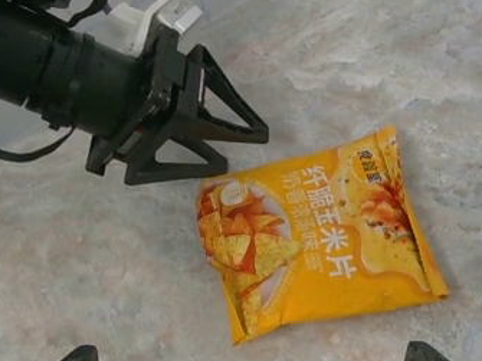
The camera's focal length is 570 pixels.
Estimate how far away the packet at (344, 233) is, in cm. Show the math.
Real size: about 12.8 cm
Endpoints: (218, 271), (413, 213)
Size in pixels = sqrt((413 - 218)^2 + (271 - 213)^2) = 203 px
Depth = focal length * real size / size in pixels = 570 * 12.8 / 203 = 35.9 cm
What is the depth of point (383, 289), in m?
0.33
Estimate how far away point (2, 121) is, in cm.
57.9
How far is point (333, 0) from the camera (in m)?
0.55
